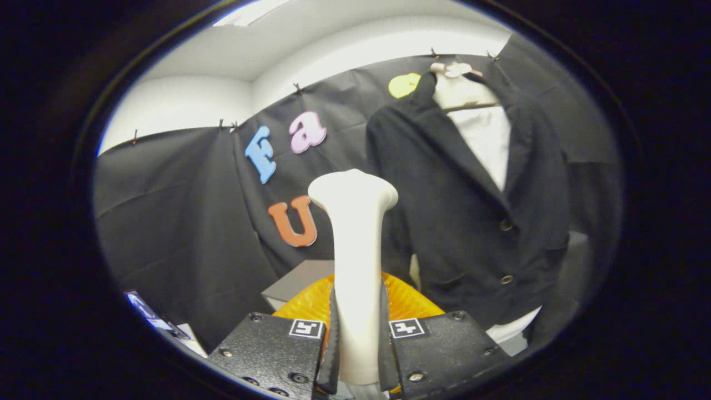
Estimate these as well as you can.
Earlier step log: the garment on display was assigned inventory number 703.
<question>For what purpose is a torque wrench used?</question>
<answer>A torque wrench is used to tighten a fastener to a specified torque.</answer>
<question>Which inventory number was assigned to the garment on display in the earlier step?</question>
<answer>703</answer>
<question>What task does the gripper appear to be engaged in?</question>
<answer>Holding a white handheld tool near clothing</answer>
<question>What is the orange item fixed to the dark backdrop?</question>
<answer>A letter U</answer>
<question>From the camera's point of view, which is nearer: the spot at (x=355, y=250) or the black jacket at (x=472, y=222)?</question>
<answer>The spot at (x=355, y=250) is nearer.</answer>
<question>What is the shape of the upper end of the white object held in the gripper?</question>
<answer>The upper end flares outward into a wide, rounded head.</answer>
